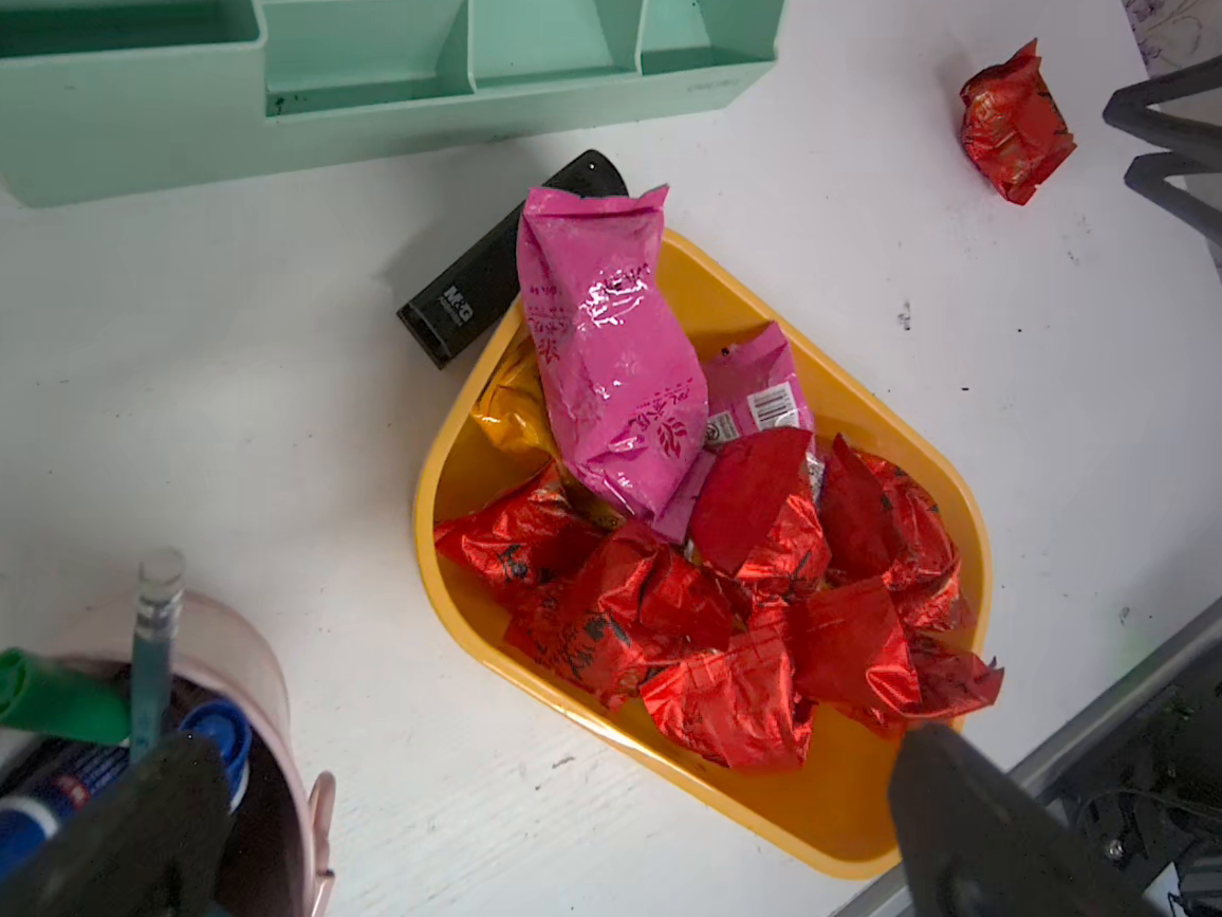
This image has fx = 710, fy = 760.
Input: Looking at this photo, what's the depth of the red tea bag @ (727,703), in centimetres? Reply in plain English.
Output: 24.6 centimetres, roughly.
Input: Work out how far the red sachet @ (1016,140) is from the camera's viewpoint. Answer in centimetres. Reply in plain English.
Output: I'd say 44.0 centimetres.
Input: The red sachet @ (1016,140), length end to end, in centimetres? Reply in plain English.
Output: About 7.6 centimetres, I think.
